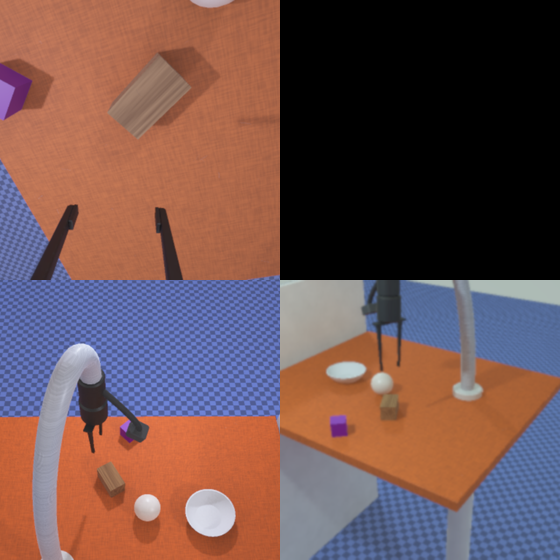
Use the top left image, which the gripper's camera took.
Which is nearer to us in this shot, pixel column 266, row 216 or the block near column 148, row 96? block near column 148, row 96
Which is nearer to us in this shot, pixel column 63, row 133 or pixel column 147, row 243? pixel column 63, row 133
Which is nearer to us in this shot, pixel column 164, row 197 or pixel column 141, row 134? pixel column 141, row 134
Which is nearer to us in this shot, pixel column 135, row 164 or pixel column 157, row 30? pixel column 157, row 30
Compute the norm of the vector from pixel column 135, row 164 to the block near column 148, row 96. In metres, please. Digits only. 0.110
What is the true 3D distance from pixel column 147, row 243 to pixel column 164, row 197, in metres? Digits only. 0.090
